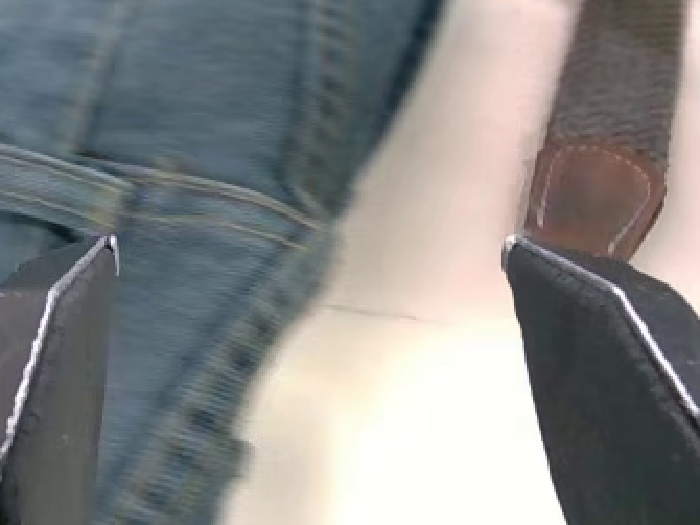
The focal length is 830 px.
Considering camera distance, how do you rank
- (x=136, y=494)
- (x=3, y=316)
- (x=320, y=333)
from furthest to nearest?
1. (x=320, y=333)
2. (x=136, y=494)
3. (x=3, y=316)

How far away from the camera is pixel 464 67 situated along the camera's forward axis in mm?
249

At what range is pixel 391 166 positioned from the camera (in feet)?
0.74

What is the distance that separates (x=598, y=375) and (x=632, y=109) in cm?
17.2

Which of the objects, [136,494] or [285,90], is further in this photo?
[285,90]

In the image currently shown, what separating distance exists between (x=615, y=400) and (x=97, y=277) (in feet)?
0.17

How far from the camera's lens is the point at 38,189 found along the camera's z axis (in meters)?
0.18

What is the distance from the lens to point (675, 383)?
6.9 centimetres

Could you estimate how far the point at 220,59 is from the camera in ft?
0.64

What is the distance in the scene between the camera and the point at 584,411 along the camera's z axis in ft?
0.27

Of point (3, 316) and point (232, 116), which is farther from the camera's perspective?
point (232, 116)

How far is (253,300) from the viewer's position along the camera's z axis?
164mm

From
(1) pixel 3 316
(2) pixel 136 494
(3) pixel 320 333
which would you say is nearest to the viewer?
(1) pixel 3 316

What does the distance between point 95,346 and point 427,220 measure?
0.14 m

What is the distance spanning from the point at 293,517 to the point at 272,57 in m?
0.11

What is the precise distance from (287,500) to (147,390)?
0.126 feet

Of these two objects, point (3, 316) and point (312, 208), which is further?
point (312, 208)

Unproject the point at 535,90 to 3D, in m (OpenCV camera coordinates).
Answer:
(0.053, -0.050, 0.247)

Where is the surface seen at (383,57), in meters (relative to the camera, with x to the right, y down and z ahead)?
(0.008, -0.055, 0.222)

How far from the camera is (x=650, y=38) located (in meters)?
0.25

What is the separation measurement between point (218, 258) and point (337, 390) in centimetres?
4.1

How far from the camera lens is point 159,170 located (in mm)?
179

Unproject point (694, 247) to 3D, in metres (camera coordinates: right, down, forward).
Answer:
(0.086, -0.004, 0.221)
